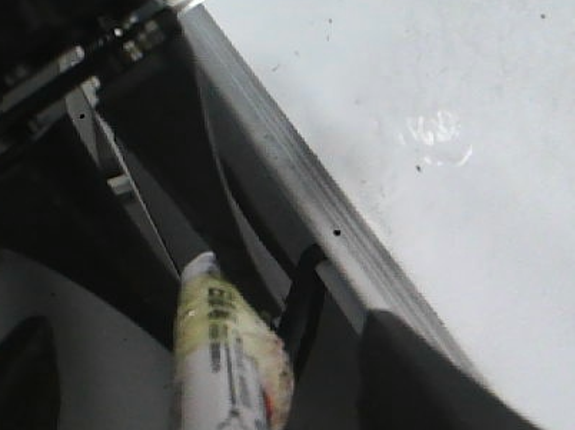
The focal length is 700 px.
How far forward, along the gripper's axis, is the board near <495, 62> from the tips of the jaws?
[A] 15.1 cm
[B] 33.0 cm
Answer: A
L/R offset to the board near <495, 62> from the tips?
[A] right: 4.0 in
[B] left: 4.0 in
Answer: A
